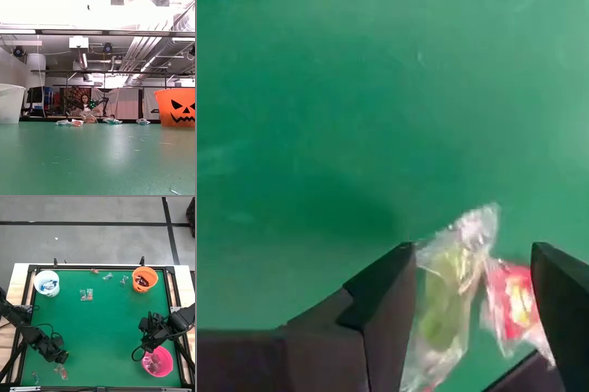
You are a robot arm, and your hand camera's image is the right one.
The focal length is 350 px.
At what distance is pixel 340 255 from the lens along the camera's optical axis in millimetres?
115

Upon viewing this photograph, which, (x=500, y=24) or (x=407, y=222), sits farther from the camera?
(x=407, y=222)

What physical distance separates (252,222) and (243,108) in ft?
0.100

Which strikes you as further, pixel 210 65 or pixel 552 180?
pixel 552 180

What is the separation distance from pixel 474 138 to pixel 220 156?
0.071m

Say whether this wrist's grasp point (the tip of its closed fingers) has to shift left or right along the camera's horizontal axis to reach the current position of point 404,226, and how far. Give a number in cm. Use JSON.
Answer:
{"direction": "left", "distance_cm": 2.3}

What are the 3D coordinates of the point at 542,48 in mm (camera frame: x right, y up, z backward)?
(46, 46, -104)

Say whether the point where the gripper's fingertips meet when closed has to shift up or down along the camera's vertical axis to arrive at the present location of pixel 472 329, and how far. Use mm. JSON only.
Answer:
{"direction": "down", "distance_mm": 44}

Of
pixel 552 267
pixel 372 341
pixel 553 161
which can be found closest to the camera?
pixel 372 341

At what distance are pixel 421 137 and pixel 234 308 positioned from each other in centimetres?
7.5

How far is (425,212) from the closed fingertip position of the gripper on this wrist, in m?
0.025

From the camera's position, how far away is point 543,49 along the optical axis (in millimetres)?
104

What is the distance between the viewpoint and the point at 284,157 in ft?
0.306

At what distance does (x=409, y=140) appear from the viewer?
104mm

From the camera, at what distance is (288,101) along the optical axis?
0.088 m

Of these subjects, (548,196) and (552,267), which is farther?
(548,196)

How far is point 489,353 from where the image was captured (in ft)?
0.597

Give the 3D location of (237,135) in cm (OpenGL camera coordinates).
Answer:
(-3.5, 1.4, -8.7)

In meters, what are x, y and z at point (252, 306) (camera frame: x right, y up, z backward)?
(-0.042, -0.034, -0.114)

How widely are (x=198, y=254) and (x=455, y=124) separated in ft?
0.259

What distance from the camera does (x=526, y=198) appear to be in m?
0.136

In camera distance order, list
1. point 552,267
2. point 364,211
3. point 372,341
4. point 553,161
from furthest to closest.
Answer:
point 553,161
point 364,211
point 552,267
point 372,341

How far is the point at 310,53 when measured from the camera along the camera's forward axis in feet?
0.276

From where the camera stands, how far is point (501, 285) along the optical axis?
0.456 feet

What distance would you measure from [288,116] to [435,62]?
0.134ft

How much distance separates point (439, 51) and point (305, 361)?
8.1cm

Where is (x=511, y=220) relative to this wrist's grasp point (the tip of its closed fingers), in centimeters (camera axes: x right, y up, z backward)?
(2.1, 1.0, -3.2)
